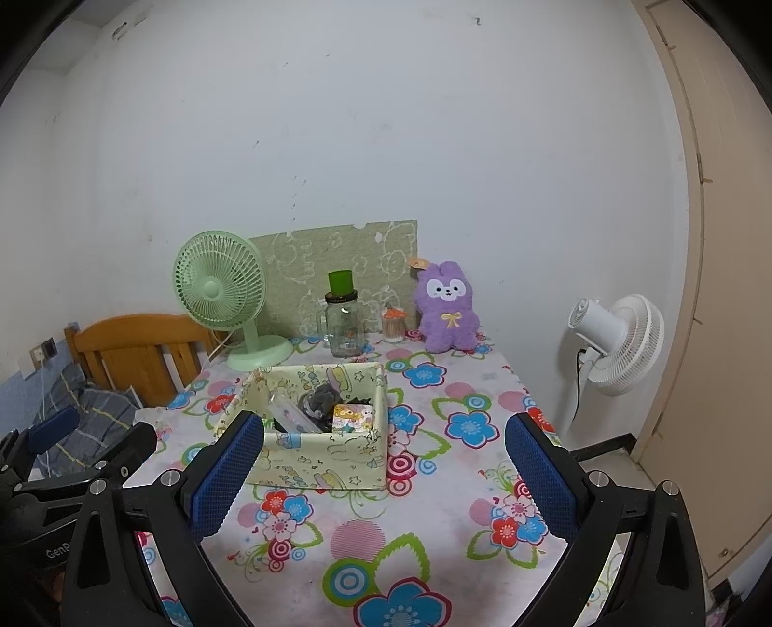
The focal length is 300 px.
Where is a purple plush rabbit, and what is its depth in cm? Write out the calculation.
Pixel: (448, 325)
Edge pixels: (420, 311), (471, 303)
Size in pixels = √((471 - 420)² + (311 - 303)²) = 52 px
Physical size ≈ 11.8 cm
Distance from the camera = focal length · physical size / size in pixels = 300 · 11.8 / 52 = 68.1 cm
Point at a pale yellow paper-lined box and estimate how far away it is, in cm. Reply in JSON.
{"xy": [290, 460], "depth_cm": 30.0}
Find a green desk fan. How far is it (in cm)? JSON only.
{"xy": [218, 268], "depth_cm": 50.2}
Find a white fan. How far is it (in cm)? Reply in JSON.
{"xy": [623, 336], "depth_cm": 58.3}
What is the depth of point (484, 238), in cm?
70.8
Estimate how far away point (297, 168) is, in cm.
63.8
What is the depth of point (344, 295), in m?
0.623
